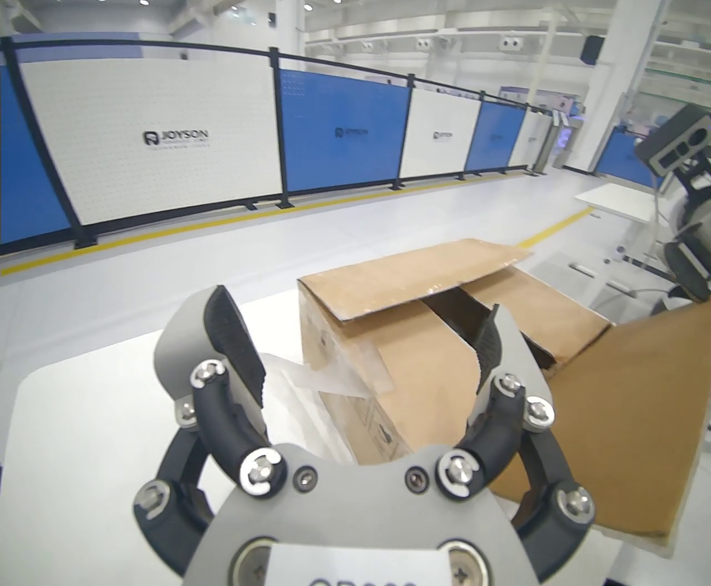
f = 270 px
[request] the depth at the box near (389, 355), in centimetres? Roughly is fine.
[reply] Approximately 24 centimetres
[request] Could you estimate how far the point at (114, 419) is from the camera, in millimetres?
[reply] Approximately 316 millimetres
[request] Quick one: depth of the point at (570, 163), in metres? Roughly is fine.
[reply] Approximately 5.37 metres
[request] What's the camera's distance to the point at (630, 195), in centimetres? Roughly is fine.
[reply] Approximately 147 centimetres
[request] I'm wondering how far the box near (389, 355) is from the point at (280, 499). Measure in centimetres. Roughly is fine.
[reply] Approximately 18 centimetres
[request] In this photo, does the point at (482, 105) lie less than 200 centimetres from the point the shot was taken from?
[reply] No
